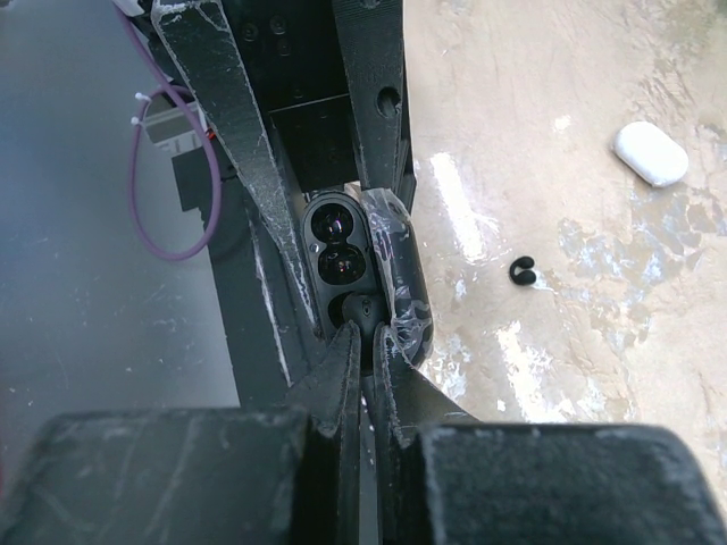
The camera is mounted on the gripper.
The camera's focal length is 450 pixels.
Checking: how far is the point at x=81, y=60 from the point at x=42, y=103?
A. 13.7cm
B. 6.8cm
B

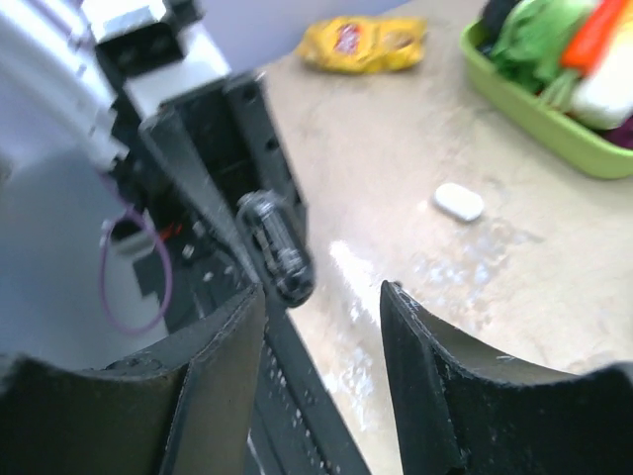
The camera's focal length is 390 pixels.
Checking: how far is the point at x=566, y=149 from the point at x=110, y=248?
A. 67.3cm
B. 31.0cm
A

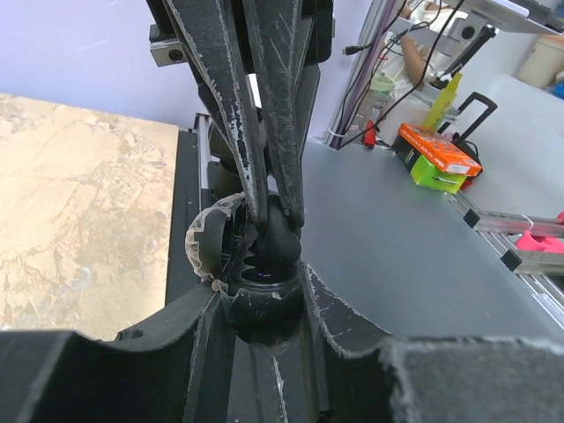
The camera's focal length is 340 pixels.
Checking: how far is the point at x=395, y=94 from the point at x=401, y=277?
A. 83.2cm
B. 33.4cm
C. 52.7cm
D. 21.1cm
C

